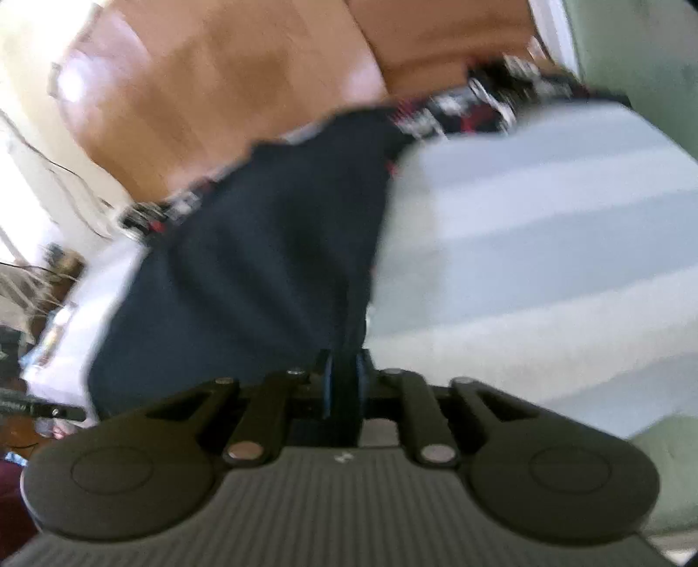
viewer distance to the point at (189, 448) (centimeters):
5
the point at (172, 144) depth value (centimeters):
55
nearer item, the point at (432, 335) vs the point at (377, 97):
point at (432, 335)
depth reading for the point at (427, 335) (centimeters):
19
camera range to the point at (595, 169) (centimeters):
21
